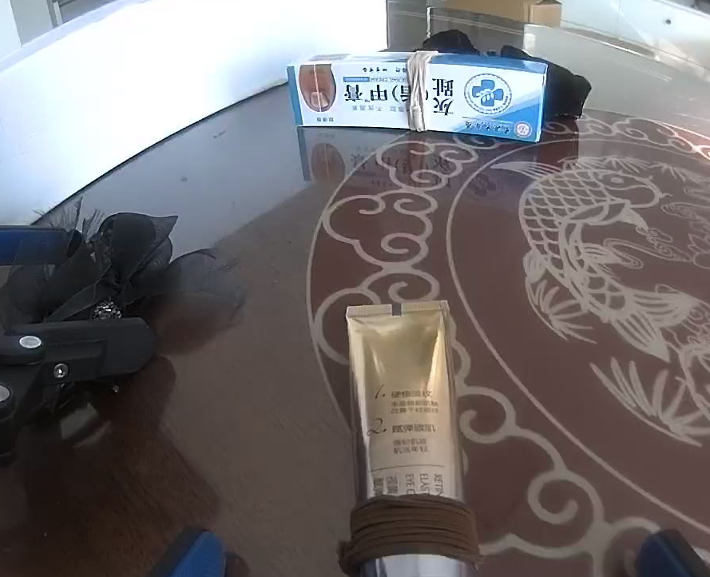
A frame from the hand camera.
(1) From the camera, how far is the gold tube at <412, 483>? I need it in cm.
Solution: 9.4 cm
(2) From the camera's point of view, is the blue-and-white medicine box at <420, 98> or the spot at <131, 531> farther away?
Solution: the blue-and-white medicine box at <420, 98>
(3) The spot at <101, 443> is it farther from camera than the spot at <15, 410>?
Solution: yes
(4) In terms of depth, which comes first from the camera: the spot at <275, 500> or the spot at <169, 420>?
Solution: the spot at <275, 500>
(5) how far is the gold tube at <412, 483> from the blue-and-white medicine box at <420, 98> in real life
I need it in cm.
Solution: 20.6 cm
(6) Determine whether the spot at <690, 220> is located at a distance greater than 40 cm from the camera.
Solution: no
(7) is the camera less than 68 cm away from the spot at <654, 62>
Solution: yes
